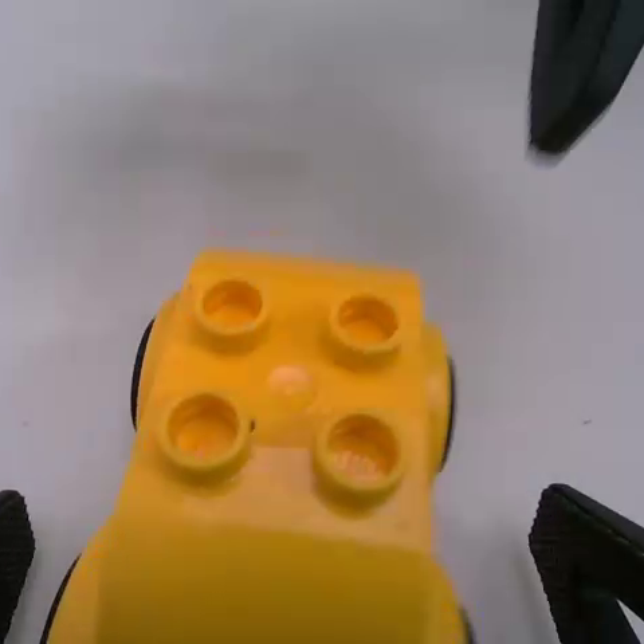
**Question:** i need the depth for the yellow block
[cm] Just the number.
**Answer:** 6.5

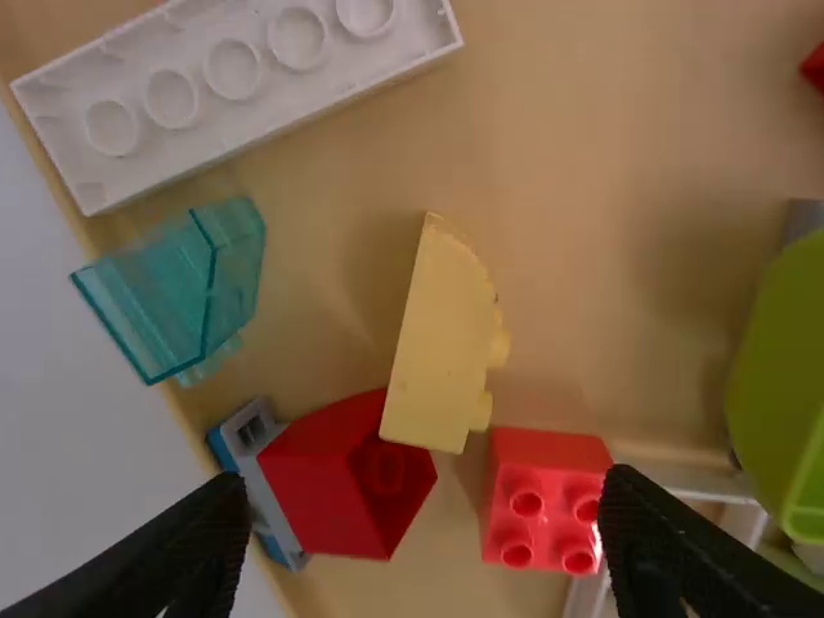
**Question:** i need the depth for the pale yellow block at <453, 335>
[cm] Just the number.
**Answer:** 10.7

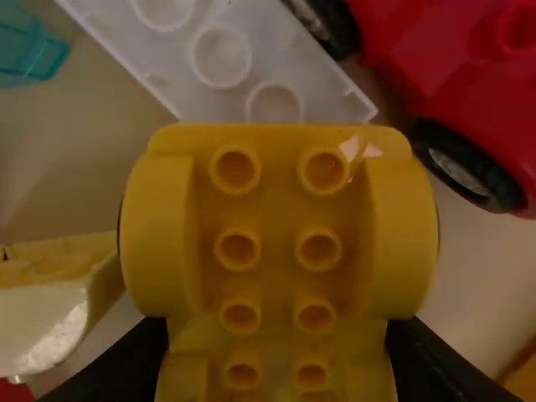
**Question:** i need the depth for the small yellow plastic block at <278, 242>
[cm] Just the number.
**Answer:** 6.7

